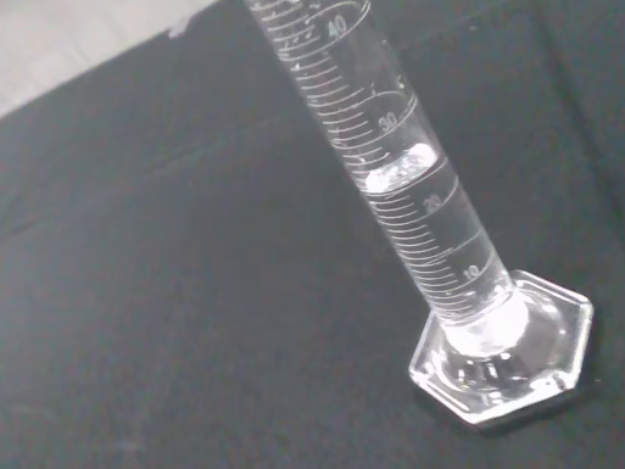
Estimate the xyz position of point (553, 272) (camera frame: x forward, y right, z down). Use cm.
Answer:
(26.8, 8.6, 1.4)

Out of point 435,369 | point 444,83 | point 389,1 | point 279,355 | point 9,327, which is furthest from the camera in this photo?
point 389,1

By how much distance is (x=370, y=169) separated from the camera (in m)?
0.202

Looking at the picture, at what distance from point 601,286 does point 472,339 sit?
5.1 cm

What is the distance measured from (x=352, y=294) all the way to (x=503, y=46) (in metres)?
0.182

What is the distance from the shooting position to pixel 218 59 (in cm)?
65.6

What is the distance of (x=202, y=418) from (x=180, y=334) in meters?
0.065

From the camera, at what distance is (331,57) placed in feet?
0.594

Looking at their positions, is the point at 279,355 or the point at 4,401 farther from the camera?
the point at 4,401

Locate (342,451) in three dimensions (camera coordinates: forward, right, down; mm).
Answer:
(254, 10, 74)

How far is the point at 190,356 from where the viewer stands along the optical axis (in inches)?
13.44

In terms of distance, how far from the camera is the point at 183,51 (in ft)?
2.393

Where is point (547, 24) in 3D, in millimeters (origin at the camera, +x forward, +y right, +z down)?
(406, 126, -112)

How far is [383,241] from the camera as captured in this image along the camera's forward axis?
33.3cm

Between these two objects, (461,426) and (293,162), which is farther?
(293,162)

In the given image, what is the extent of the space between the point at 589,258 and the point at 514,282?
0.094ft

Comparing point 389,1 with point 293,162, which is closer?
point 293,162

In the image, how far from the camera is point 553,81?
0.361 metres

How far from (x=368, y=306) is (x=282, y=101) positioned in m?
0.245

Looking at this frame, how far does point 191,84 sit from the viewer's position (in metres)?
0.642

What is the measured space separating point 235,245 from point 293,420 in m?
0.141

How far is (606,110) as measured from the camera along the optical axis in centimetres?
32.4

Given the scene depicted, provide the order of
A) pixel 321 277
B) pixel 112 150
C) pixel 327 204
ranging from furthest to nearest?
pixel 112 150
pixel 327 204
pixel 321 277
